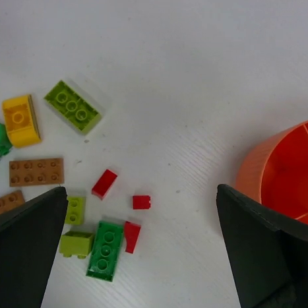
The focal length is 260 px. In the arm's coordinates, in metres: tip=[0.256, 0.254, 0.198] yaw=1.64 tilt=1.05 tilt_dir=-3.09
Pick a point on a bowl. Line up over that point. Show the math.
Bowl: at (254, 172)
Where the gripper would land: (143, 198)
Gap right in the image ≈ 0.106 m
Gap up in the image ≈ 0.021 m
Image right, in the arm's axes = (cos(yaw), sin(yaw)) = (cos(1.64), sin(1.64)) = (-0.069, 0.998)
Image up, in the arm's axes = (-sin(yaw), cos(yaw)) = (-0.998, -0.069)
Move = gap right × image right + gap up × image up = 0.106 × (-0.069, 0.998) + 0.021 × (-0.998, -0.069) = (-0.028, 0.104) m
Target = tip + move = (0.256, 0.254) + (-0.028, 0.104) = (0.228, 0.358) m
Distance to move = √((-0.028)² + 0.104²) = 0.108 m
Already lined up (within 0.02 m)? 0.108 ≥ 0.02, so no
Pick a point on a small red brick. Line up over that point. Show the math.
Small red brick: at (105, 183)
Where the gripper would land: (143, 198)
Gap right in the image ≈ -0.045 m
Gap up in the image ≈ 0.016 m
Image right, in the arm's axes = (cos(yaw), sin(yaw)) = (cos(1.64), sin(1.64)) = (-0.069, 0.998)
Image up, in the arm's axes = (-sin(yaw), cos(yaw)) = (-0.998, -0.069)
Move = gap right × image right + gap up × image up = -0.045 × (-0.069, 0.998) + 0.016 × (-0.998, -0.069) = (-0.013, -0.046) m
Target = tip + move = (0.256, 0.254) + (-0.013, -0.046) = (0.243, 0.208) m
Distance to move = √((-0.013)² + (-0.046)²) = 0.048 m
Already lined up (within 0.02 m)? 0.048 ≥ 0.02, so no
